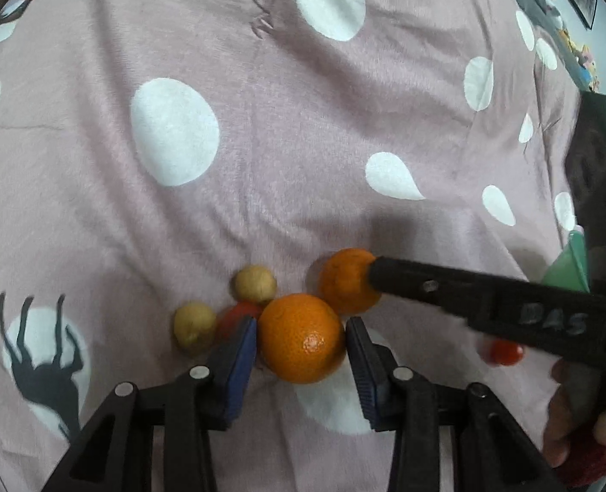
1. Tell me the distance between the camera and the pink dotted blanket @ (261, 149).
17.0cm
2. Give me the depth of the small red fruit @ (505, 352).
13.8cm
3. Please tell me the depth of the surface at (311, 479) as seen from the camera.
9.5cm
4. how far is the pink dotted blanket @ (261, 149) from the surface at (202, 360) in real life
13.9cm
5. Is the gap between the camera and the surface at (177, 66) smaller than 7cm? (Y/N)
N
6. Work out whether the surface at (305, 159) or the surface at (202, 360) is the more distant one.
The surface at (305, 159)
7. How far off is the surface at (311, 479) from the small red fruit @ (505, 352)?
15.7cm
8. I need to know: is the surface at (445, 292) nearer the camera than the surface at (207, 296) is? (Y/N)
Y
